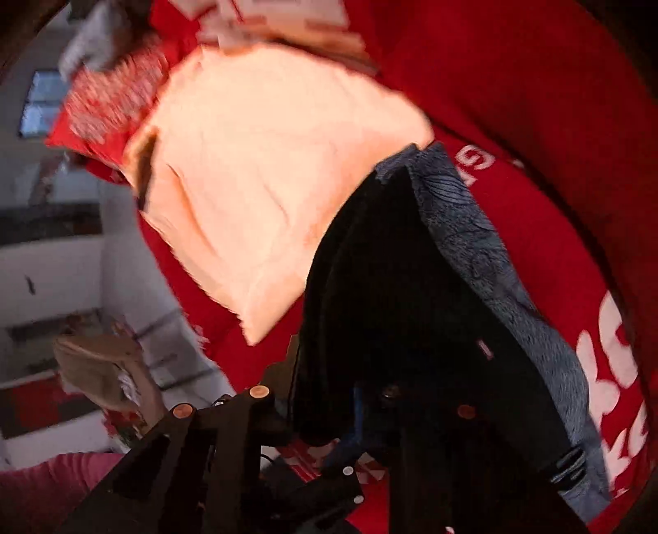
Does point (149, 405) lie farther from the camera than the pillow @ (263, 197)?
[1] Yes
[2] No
1
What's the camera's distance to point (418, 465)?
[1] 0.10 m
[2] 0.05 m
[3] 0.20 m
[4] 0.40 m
2
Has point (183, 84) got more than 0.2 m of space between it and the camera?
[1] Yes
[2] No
1
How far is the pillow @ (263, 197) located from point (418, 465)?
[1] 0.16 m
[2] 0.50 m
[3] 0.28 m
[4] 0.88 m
3
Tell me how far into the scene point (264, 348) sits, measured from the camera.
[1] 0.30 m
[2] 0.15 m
1
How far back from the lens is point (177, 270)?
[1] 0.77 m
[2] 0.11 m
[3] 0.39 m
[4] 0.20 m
3
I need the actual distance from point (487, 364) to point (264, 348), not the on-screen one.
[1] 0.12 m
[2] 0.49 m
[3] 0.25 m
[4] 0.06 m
3
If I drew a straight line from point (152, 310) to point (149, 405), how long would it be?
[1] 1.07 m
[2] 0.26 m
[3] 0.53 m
1
